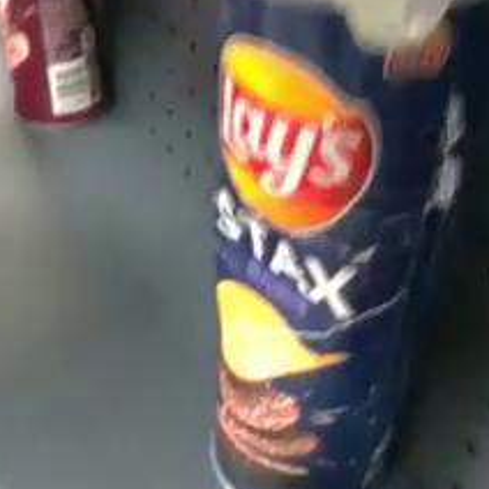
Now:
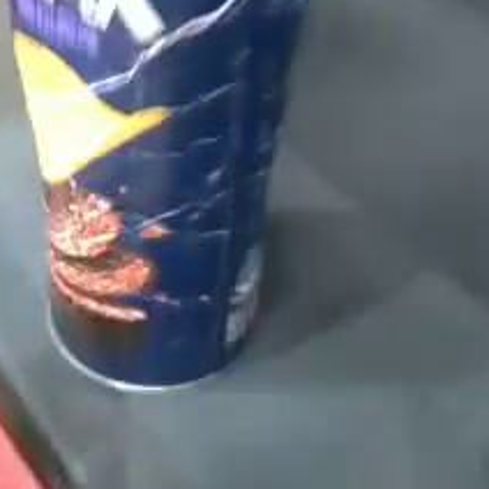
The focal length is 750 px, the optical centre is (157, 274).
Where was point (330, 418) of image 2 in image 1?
out of view
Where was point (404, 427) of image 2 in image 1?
out of view
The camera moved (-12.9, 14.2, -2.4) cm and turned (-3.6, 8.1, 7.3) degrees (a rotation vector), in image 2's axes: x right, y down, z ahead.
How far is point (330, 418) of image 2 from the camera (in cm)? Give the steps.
In image 1: out of view, so can't triangulate
Depth: about 22.3 cm
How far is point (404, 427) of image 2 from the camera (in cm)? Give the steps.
In image 1: out of view, so can't triangulate
Depth: about 22.1 cm
